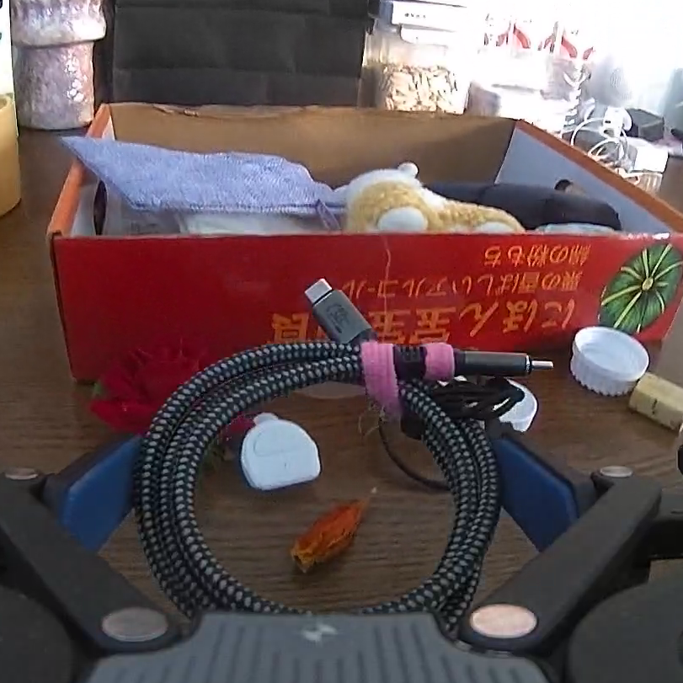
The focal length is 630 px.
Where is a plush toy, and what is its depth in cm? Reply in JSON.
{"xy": [410, 209], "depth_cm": 31.6}
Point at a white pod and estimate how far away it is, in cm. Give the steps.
Pixel: (280, 453)
Edges: (237, 456), (315, 443)
Size in pixels = √((315 - 237)² + (456 - 443)²) = 79 px
Actual size ≈ 2.9 cm
Distance = focal length · actual size / size in pixels = 630 · 2.9 / 79 = 23.1 cm
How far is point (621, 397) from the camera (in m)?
0.283
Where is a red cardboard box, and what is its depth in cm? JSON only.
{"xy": [242, 280], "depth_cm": 24.7}
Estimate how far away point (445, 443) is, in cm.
14.5
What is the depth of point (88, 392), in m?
0.258
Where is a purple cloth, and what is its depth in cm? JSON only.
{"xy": [200, 179], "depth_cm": 30.0}
